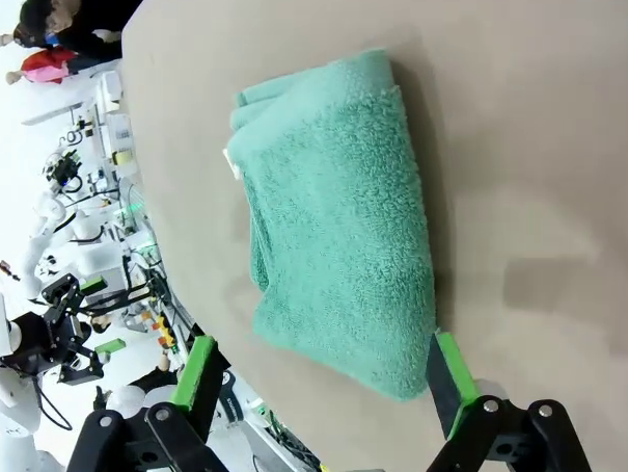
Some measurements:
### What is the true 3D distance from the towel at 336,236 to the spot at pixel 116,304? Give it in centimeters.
224.3 centimeters

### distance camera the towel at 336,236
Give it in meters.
0.198 meters

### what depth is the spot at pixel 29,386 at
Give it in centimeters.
38.1 centimeters

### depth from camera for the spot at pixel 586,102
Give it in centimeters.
10.2 centimeters

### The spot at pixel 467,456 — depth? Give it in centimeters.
7.2 centimeters

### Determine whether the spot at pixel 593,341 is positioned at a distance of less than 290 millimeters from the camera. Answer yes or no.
yes

